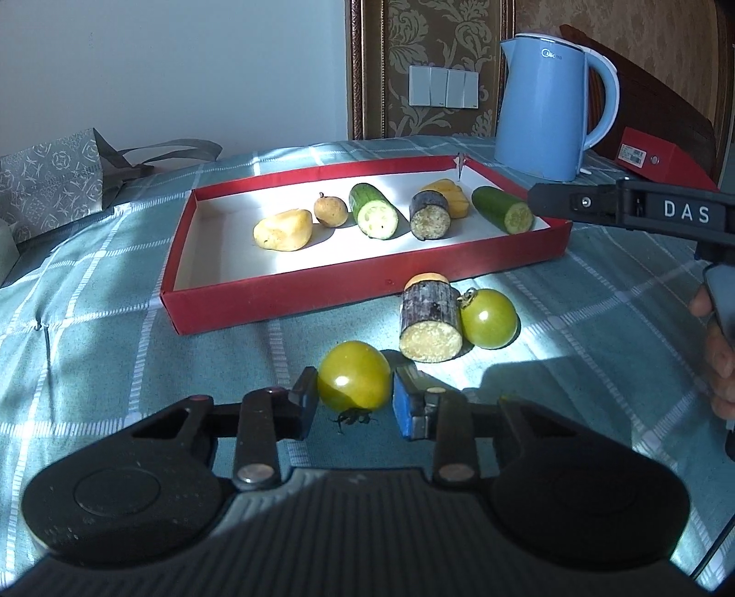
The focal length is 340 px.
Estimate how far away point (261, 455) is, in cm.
6.6
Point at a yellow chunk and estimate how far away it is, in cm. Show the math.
Pixel: (282, 229)
Endpoints: (253, 230), (312, 230)
Size in pixels = 312 - 253 = 59 px
Real size: about 4.8 cm
Distance = focal length * real size / size in pixels = 340 * 4.8 / 59 = 27.7 cm
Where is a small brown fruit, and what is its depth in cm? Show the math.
Pixel: (330, 211)
Endpoints: (314, 208), (348, 215)
Size in pixels = sqrt((348 - 314)^2 + (215 - 208)^2) = 35 px
Real size: about 3.0 cm
Distance = focal length * real size / size in pixels = 340 * 3.0 / 35 = 29.1 cm
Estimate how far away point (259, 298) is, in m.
0.193
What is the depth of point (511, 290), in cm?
23.3
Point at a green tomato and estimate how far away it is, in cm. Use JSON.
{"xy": [353, 378], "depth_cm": 13.1}
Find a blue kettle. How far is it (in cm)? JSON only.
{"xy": [546, 106], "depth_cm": 39.7}
